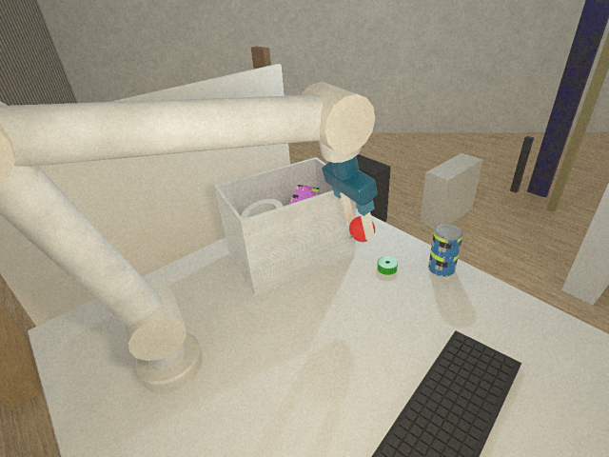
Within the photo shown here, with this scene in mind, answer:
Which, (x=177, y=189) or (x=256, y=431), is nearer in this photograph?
(x=256, y=431)

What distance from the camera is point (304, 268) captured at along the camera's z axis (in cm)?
97.5

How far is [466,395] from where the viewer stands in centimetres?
67.0

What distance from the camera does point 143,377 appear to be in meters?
0.72

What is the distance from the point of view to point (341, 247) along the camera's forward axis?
1.00 meters

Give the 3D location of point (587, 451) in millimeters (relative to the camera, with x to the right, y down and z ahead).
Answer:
(450, 355, 598)

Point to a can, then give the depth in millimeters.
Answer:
[444,249], 900 millimeters

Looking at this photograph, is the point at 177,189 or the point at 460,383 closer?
the point at 460,383

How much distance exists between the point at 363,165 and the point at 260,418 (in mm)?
1827

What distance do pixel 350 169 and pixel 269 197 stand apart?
390 millimetres

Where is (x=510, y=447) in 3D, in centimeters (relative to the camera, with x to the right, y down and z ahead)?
(33.4, 35.5, 61.0)

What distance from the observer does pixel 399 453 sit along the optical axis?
59.7 centimetres

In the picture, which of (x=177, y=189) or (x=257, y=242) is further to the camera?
(x=177, y=189)

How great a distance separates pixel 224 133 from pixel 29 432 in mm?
1601

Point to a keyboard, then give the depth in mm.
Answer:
(453,403), 663 mm

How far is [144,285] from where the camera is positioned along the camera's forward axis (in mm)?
647

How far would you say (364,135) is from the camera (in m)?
0.64

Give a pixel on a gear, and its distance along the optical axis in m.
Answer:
(387, 265), 0.966 m

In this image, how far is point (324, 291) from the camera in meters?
0.93

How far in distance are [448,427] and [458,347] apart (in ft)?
0.56
